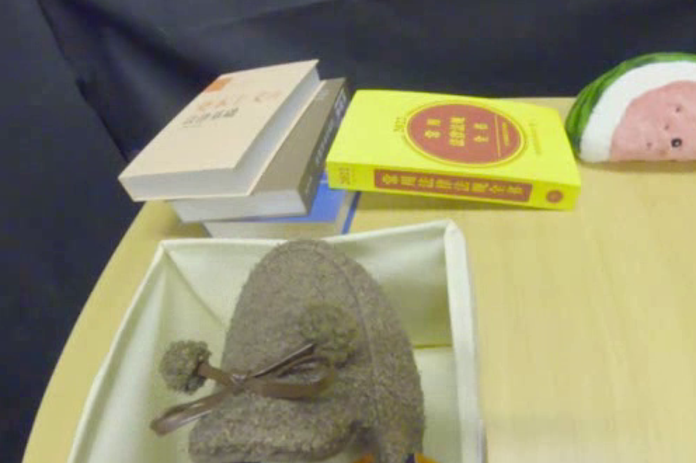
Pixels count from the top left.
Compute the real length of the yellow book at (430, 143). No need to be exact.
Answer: About 26 cm.
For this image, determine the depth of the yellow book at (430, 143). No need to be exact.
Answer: About 47 cm.
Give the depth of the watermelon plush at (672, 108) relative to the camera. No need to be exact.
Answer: About 43 cm.
